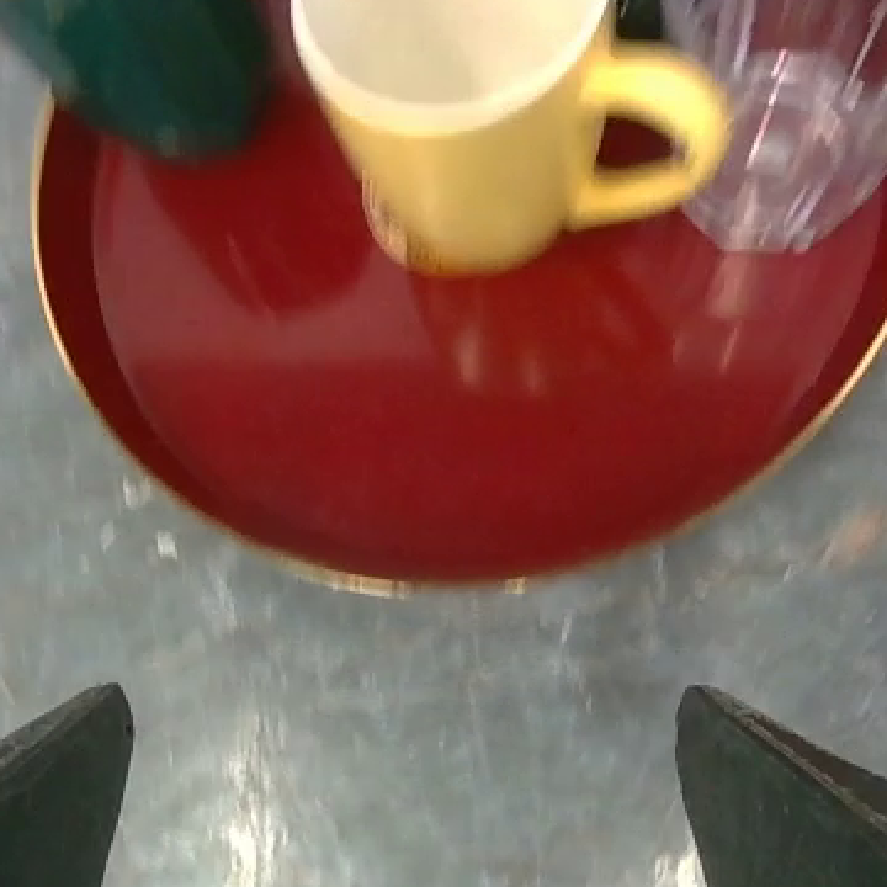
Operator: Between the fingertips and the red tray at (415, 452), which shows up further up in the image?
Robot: The red tray at (415, 452)
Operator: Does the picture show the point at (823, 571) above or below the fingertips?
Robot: Above
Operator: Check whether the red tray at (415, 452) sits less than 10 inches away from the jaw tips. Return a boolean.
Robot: True
